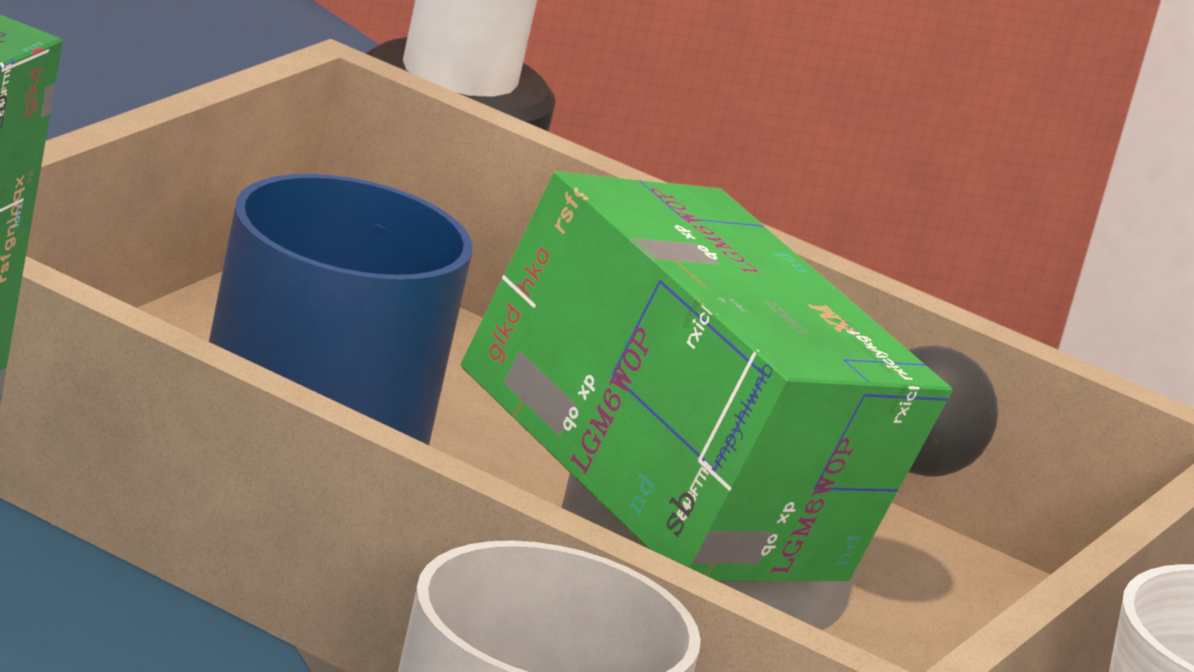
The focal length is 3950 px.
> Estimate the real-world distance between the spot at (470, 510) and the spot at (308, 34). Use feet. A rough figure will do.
2 feet
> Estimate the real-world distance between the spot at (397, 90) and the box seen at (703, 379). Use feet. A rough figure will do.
1 foot
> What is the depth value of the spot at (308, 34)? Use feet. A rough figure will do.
5 feet
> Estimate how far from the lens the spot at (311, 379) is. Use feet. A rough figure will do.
4 feet
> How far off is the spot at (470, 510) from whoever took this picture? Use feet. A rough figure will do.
4 feet
